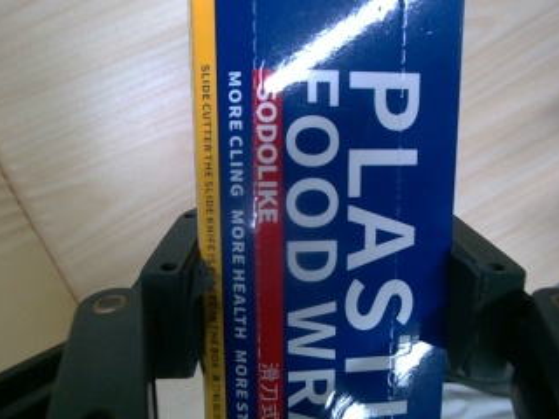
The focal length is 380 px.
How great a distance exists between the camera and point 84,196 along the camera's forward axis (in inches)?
9.77

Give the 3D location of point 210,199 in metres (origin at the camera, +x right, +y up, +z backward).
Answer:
(-0.014, 0.002, -0.077)

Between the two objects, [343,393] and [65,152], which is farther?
[65,152]

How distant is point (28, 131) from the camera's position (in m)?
0.234

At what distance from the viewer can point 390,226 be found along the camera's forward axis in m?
0.081

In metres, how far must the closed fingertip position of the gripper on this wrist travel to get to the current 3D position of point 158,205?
0.174

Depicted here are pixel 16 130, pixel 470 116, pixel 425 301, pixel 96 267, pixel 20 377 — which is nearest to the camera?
pixel 20 377

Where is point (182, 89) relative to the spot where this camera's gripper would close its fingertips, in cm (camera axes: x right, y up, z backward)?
(-7.3, 8.7, -13.8)

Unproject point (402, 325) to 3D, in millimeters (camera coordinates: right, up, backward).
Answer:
(27, -26, -84)

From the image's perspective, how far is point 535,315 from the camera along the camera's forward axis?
0.067m

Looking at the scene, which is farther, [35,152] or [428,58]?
[35,152]

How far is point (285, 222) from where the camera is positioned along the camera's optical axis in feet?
0.258

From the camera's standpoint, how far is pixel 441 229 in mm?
82

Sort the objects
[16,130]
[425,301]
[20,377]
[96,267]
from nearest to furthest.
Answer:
[20,377], [425,301], [16,130], [96,267]

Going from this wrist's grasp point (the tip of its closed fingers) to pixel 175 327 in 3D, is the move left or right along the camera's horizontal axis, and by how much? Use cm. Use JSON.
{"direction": "left", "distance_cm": 2.9}

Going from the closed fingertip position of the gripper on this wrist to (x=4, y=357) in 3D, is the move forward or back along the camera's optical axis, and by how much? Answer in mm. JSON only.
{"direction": "forward", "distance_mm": 44}

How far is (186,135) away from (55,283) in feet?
0.414

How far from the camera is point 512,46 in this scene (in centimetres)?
30.0

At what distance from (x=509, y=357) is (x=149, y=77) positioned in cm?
24.4

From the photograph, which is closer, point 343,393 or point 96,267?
point 343,393

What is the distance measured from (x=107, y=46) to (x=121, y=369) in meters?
0.239

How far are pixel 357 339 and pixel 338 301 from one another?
0.010m

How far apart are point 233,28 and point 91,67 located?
0.205 metres

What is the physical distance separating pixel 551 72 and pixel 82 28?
354mm

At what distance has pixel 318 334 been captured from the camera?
0.083 meters

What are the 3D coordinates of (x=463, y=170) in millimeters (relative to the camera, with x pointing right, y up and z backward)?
(150, 32, -309)

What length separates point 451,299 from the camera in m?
0.083
